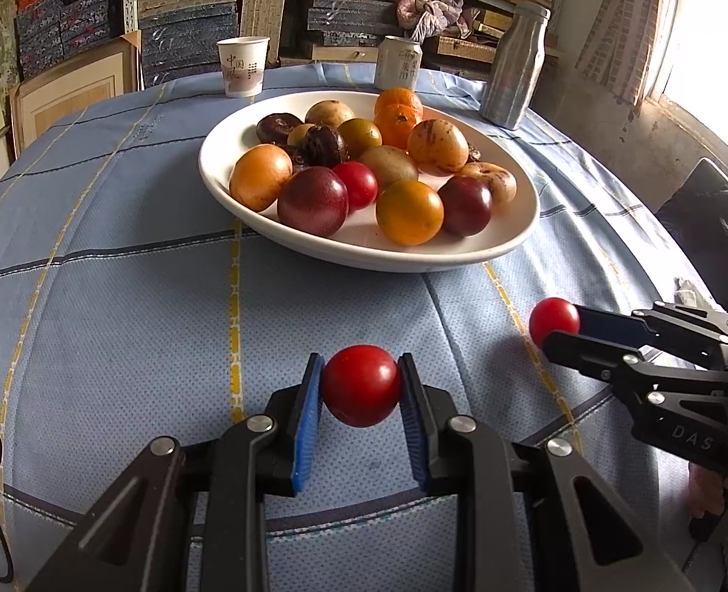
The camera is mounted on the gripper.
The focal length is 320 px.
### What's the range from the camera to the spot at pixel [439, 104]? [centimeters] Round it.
42 centimeters

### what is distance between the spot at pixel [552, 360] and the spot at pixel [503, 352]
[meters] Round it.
0.03 meters

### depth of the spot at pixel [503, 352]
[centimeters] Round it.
16 centimeters

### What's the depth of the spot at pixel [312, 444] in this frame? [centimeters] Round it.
9 centimeters

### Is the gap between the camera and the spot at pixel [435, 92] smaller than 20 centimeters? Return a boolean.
false

